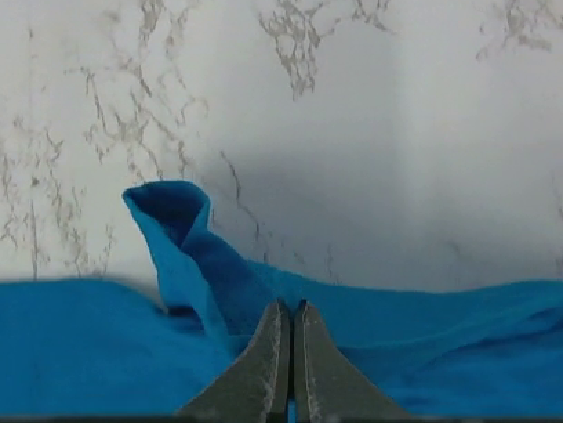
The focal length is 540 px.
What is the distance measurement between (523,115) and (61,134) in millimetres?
236

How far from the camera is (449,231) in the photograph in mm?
250

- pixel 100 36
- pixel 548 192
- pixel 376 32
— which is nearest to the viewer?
pixel 548 192

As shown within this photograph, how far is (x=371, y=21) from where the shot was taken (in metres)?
0.27

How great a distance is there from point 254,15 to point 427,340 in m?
0.18

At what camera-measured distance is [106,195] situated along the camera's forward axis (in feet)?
0.95

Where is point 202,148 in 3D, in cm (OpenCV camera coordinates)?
(-4.0, -3.2, 28.0)

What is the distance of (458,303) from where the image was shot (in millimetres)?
245

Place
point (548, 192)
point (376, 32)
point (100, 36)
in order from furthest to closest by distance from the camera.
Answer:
1. point (100, 36)
2. point (376, 32)
3. point (548, 192)

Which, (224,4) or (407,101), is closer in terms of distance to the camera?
(407,101)

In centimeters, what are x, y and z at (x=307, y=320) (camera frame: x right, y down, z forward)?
(0.6, 2.6, 12.9)

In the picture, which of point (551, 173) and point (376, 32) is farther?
point (376, 32)

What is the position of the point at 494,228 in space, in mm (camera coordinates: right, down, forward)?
(99, 8, 245)

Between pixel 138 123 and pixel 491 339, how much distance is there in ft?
0.67

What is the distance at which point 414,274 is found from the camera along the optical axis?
0.25 metres

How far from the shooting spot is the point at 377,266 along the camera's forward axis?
25.6 cm

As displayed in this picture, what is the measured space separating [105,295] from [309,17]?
17.5 centimetres

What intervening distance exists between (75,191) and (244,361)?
8.74 inches

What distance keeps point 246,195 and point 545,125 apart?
0.14m

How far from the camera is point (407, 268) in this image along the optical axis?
25.3cm

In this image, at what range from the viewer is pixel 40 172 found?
0.30 m

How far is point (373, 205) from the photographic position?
0.26 m

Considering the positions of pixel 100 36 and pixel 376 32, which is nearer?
pixel 376 32
